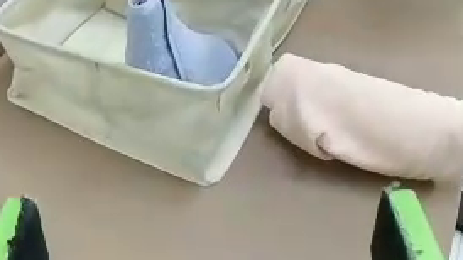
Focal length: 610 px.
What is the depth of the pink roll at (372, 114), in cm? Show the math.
True size ≈ 10.1 cm
Opposite edges: (358, 167), (382, 79)
Size in the image = √((382 − 358)² + (167 − 79)²) = 91 px
Distance from the camera = focal length × true size / size in the image = 610 × 10.1 / 91 = 67.7 cm
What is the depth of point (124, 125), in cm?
65.0
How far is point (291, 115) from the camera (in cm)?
66.9
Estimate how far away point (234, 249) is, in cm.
59.3
